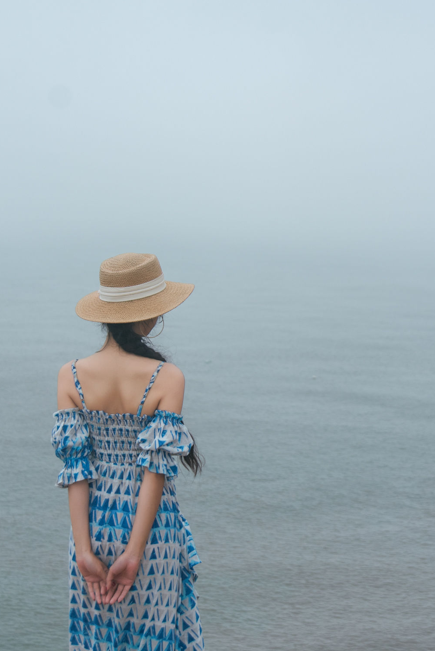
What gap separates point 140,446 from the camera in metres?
4.23

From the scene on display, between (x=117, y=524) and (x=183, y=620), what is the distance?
0.63 m

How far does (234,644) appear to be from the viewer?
27.8 metres

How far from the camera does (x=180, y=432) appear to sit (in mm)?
4175

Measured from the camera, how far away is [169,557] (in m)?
4.31

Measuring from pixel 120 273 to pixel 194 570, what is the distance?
1537mm

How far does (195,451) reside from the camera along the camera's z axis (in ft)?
14.6

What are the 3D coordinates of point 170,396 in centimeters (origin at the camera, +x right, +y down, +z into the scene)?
(-22, 34, 420)

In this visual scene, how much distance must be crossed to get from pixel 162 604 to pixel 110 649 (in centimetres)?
32

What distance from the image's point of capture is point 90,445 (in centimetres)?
441

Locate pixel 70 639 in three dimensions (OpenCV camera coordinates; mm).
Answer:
(-708, 1520, 4313)

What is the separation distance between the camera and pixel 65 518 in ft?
133

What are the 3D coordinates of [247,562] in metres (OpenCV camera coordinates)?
(1.20, 9.33, 34.62)

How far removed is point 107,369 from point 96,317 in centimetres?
26

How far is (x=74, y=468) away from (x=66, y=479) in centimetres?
7

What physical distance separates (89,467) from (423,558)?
33.6 meters

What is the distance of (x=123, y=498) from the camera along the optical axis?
14.1ft

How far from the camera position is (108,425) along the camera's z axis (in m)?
4.32
